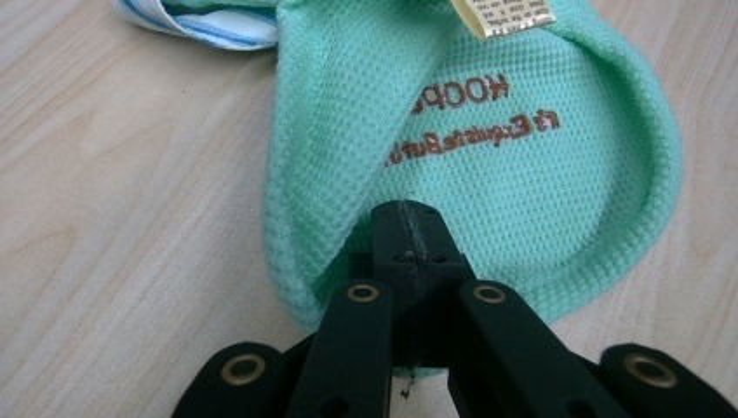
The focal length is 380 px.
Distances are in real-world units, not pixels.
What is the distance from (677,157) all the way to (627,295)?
5.2 centimetres

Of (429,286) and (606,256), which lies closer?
(429,286)

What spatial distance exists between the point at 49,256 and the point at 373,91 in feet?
0.332

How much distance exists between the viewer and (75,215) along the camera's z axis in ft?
0.356

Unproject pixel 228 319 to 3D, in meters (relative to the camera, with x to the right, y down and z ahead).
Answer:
(-0.039, 0.031, 0.105)

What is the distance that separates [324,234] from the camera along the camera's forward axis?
92mm

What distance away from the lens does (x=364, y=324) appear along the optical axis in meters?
0.062

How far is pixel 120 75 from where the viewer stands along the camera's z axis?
0.400ft

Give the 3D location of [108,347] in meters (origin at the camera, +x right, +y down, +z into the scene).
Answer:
(-0.070, 0.037, 0.100)

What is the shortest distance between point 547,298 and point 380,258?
0.051 metres

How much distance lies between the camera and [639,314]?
0.379 ft

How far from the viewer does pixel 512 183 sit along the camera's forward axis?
0.122 metres

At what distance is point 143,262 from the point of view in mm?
107

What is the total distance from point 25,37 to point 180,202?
0.079m

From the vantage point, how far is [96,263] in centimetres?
10.5

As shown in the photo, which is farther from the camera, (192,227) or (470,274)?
(192,227)

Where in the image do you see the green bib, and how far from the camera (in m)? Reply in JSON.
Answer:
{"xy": [486, 148], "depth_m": 0.123}

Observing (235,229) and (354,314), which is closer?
(354,314)
